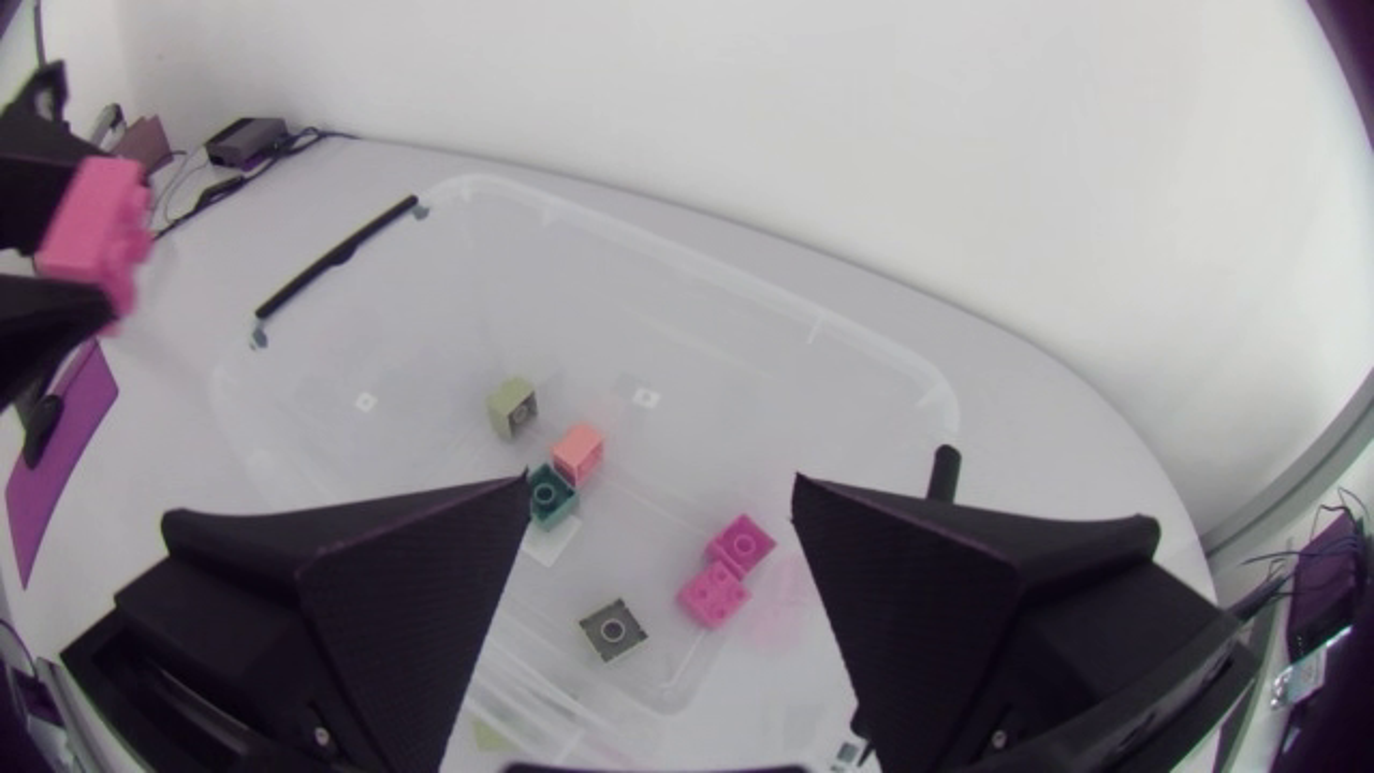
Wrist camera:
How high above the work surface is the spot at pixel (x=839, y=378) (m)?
0.153 m.
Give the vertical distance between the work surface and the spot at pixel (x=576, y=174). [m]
0.000 m.
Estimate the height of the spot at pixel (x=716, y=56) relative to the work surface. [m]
0.186 m.
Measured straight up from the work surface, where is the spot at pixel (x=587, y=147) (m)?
0.044 m.
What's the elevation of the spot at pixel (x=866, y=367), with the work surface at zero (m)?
0.164 m.
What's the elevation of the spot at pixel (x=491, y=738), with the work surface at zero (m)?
0.030 m.
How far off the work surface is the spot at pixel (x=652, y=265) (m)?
0.164 m.
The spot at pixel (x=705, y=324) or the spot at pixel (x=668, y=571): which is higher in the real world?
The spot at pixel (x=705, y=324).
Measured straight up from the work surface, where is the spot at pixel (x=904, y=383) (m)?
0.166 m.
